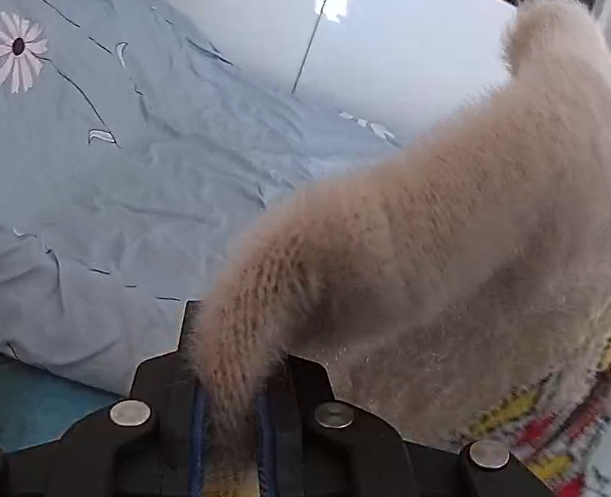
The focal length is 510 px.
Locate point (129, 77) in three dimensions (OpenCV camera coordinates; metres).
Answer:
(-0.352, -0.343, 0.935)

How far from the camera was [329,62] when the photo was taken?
1632mm

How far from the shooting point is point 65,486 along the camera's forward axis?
5.7cm

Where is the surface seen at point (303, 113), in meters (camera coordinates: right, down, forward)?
(-0.001, -0.326, 1.206)

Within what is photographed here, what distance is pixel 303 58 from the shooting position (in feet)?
5.29

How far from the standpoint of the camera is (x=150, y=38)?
3.454 ft

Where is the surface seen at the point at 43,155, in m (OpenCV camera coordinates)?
(-0.392, -0.133, 0.680)

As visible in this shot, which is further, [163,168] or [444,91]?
[444,91]

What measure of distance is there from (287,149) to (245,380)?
0.99 metres

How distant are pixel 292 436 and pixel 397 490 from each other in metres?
0.02

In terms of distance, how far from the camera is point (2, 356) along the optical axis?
484 millimetres

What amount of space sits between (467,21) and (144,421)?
184.2 centimetres

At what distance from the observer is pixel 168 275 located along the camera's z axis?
66.3 centimetres

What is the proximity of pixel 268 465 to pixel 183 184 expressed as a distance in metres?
0.81

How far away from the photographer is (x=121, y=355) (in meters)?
0.53

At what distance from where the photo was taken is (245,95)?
3.774 feet

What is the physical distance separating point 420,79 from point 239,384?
1.80 m

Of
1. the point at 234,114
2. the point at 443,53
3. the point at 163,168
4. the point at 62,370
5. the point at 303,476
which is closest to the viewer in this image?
the point at 303,476

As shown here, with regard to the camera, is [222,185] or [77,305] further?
[222,185]

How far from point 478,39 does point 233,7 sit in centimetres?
89.0

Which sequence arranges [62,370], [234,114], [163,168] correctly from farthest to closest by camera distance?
1. [234,114]
2. [163,168]
3. [62,370]

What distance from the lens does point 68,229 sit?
2.122ft

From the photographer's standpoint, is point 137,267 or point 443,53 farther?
point 443,53
